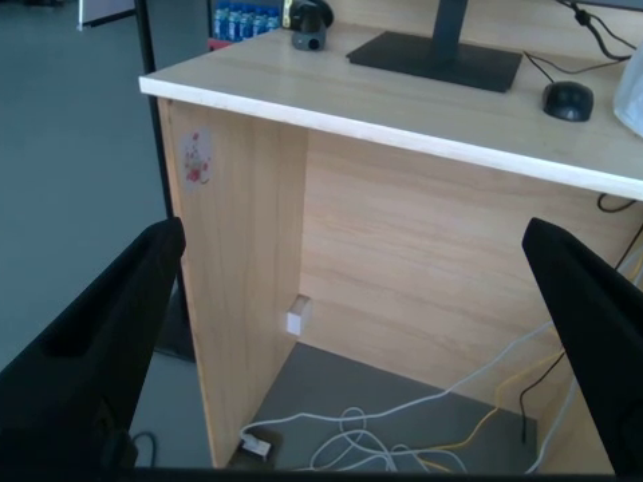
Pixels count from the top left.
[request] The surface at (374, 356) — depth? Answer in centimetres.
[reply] From where the picture was taken, the surface at (374, 356) is about 132.0 cm away.
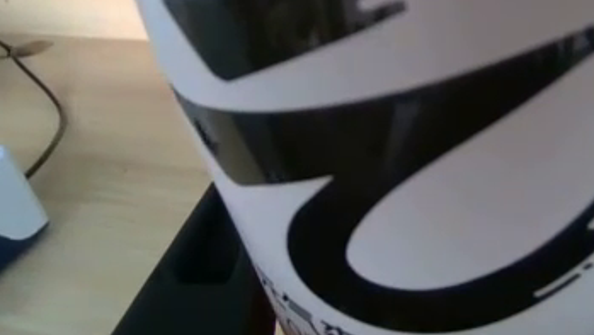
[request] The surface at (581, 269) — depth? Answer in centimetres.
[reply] From where the picture was taken, the surface at (581, 269) is about 5.9 cm away.
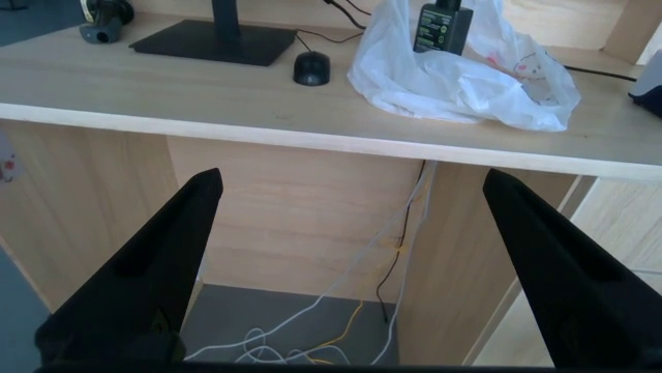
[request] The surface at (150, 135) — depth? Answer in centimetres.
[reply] From where the picture was taken, the surface at (150, 135) is about 83.1 cm away.
